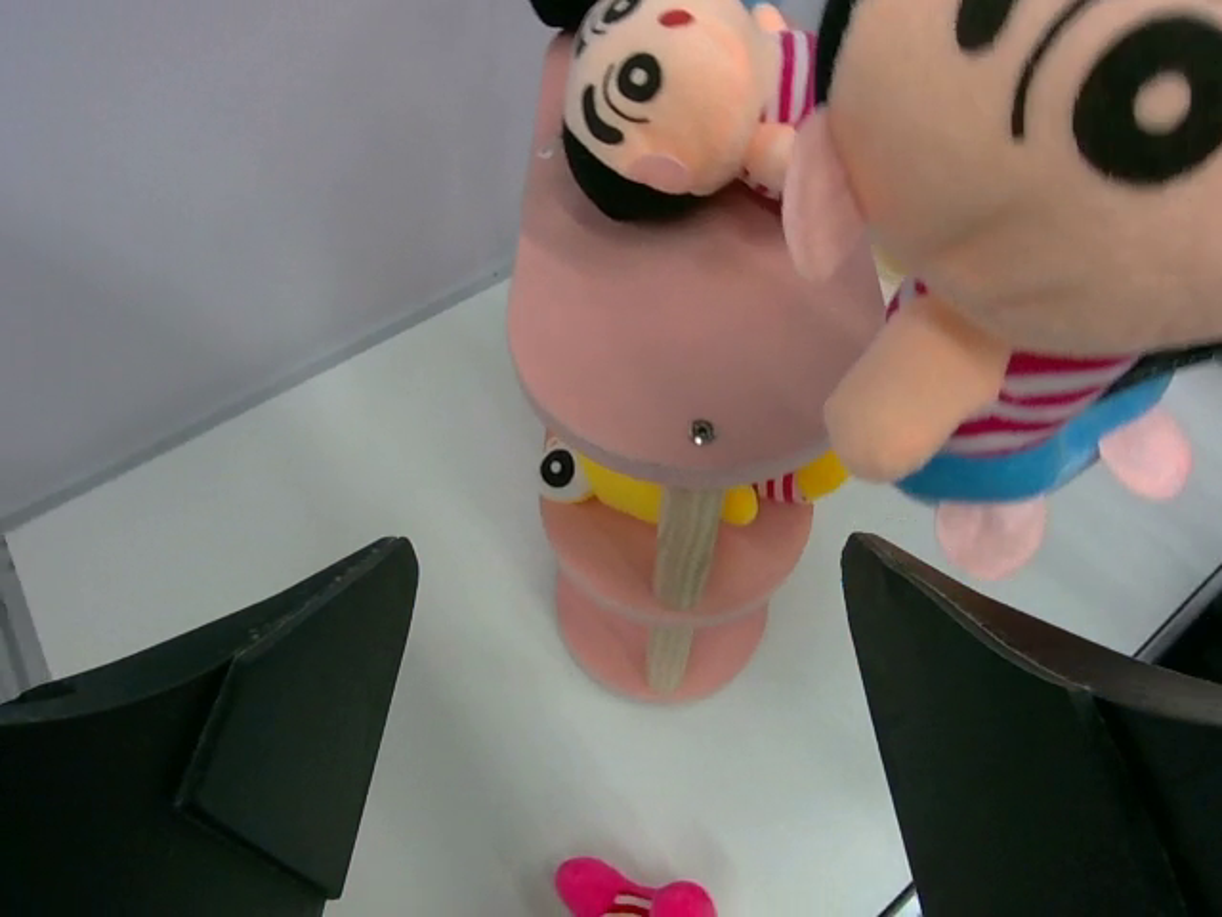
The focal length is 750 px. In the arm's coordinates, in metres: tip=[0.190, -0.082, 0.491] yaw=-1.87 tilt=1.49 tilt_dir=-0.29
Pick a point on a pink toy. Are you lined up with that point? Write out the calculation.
Pink toy: pixel (592, 887)
Where the gripper would land if lowered straight down: (647, 867)
Gap right in the picture ≈ -0.035 m
Gap up in the picture ≈ -0.018 m
Picture right, in the arm's axes = (cos(yaw), sin(yaw)) = (cos(-1.87), sin(-1.87)) = (-0.295, -0.956)
Picture up, in the arm's axes = (-sin(yaw), cos(yaw)) = (0.956, -0.295)
Move = gap right · picture right + gap up · picture up = -0.035 · (-0.295, -0.956) + (-0.018) · (0.956, -0.295) = (-0.007, 0.039) m
Goal = tip + move = (0.190, -0.082) + (-0.007, 0.039) = (0.183, -0.043) m
Length of the move = √((-0.007)² + 0.039²) = 0.040 m
Lined up (within 0.02 m)? 0.040 ≥ 0.02, so no
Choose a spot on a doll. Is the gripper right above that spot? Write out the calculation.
Doll: pixel (1020, 148)
Where the gripper would land if lowered straight down: (647, 867)
Gap right in the picture ≈ 0.060 m
Gap up in the picture ≈ 0.030 m
Picture right, in the arm's axes = (cos(yaw), sin(yaw)) = (cos(-1.87), sin(-1.87)) = (-0.295, -0.956)
Picture up, in the arm's axes = (-sin(yaw), cos(yaw)) = (0.956, -0.295)
Move = gap right · picture right + gap up · picture up = 0.060 · (-0.295, -0.956) + 0.030 · (0.956, -0.295) = (0.011, -0.066) m
Goal = tip + move = (0.190, -0.082) + (0.011, -0.066) = (0.201, -0.148) m
Length of the move = √(0.011² + (-0.066)²) = 0.067 m
Lined up (within 0.02 m)? 0.067 ≥ 0.02, so no
